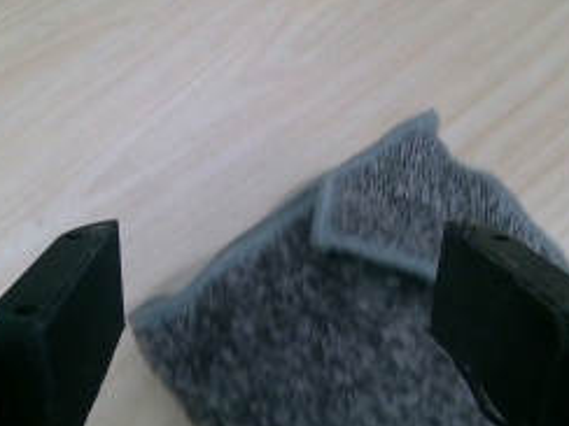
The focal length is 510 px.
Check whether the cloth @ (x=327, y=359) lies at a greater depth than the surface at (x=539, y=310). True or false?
True
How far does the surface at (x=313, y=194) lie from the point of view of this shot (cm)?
Looks like 19.2 cm.
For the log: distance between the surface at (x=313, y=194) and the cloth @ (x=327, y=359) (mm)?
They're about 60 mm apart.
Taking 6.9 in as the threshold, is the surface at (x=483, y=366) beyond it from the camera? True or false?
False
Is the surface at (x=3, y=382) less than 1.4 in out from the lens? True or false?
False
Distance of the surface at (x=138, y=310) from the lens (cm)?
The depth is 17.3 cm.
